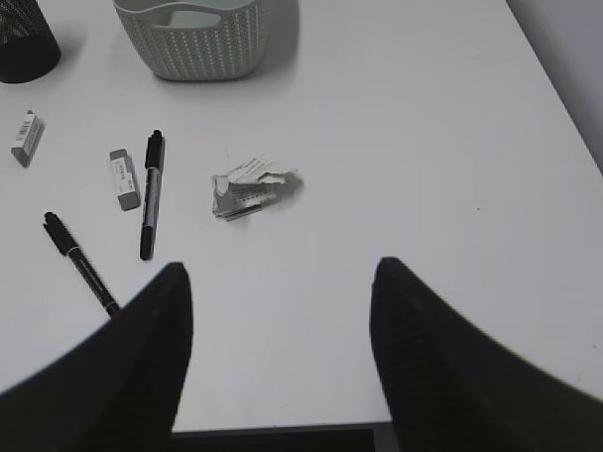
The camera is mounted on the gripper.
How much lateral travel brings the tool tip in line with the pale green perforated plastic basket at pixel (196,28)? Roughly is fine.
3 in left

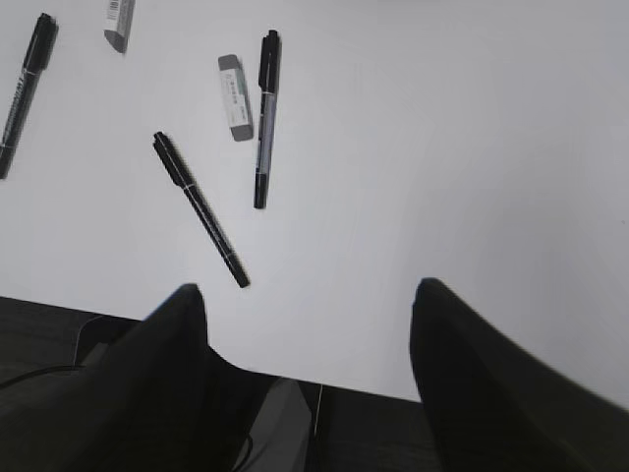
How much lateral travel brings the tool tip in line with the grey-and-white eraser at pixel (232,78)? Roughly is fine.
2 in left

